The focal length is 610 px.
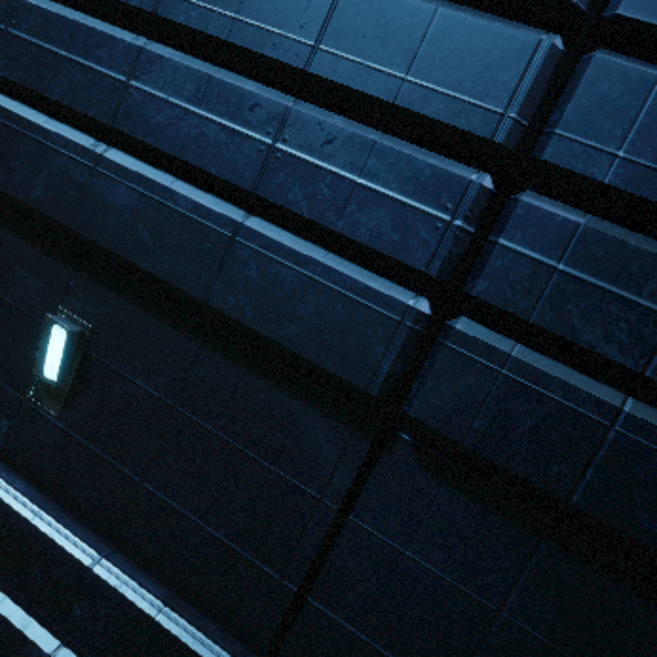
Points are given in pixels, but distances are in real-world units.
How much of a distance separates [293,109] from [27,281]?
9.96 ft

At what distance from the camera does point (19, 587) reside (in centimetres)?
533

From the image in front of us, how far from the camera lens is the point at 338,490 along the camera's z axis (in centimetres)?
454

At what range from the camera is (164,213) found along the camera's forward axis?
5.00m

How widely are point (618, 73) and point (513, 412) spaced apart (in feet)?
7.18

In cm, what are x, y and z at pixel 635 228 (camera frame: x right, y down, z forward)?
(197, -62, 396)

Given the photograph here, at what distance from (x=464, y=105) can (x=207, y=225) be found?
6.82ft

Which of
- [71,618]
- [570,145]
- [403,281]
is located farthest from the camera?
[71,618]

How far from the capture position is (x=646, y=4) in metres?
3.84

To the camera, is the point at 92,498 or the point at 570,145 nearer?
the point at 570,145

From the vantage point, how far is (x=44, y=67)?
5.54m

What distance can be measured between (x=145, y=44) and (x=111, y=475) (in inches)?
144

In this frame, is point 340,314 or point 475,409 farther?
point 340,314

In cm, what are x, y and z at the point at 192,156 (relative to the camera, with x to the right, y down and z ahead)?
(-107, -134, 493)

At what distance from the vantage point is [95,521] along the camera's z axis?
5.33 meters

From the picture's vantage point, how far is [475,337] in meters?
4.06

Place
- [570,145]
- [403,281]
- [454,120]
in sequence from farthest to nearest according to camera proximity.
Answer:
[403,281] → [454,120] → [570,145]

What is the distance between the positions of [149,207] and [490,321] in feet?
9.42

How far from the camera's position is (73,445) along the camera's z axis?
5468mm

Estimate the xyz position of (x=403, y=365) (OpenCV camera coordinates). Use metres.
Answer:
(0.53, 0.28, 4.28)

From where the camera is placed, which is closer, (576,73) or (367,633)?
(576,73)

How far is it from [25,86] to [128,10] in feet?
3.87

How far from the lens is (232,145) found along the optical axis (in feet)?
15.8
